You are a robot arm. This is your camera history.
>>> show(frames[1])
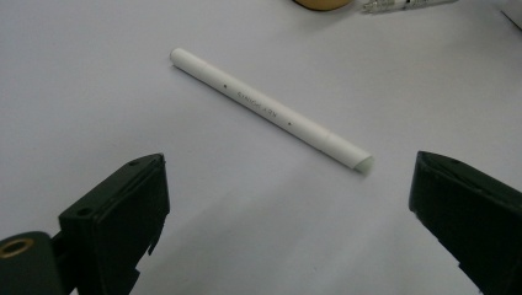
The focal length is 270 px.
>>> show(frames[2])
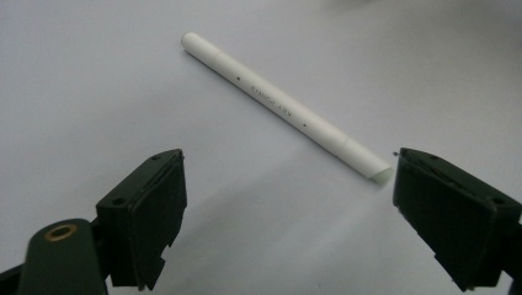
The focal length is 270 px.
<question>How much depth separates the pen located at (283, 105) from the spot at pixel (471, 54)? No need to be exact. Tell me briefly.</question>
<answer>The spot at pixel (471, 54) is 6 cm farther back.</answer>
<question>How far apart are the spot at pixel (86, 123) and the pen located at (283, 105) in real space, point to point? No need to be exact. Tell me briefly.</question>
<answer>It comes to 11 cm.</answer>
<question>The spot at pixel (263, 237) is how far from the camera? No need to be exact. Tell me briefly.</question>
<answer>Depth: 12 cm.</answer>
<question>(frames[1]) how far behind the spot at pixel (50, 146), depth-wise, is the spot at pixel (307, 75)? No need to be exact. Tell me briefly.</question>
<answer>Close to 6 cm.</answer>
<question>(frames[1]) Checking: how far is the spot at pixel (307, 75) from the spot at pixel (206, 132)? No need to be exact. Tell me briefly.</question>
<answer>approx 9 cm</answer>
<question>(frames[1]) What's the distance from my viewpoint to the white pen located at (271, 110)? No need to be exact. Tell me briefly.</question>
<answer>16 cm, roughly.</answer>
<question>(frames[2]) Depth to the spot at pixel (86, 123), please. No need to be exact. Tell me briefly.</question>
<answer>14 cm.</answer>
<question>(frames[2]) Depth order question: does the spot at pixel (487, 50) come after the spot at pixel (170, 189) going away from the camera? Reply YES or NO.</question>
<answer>YES</answer>
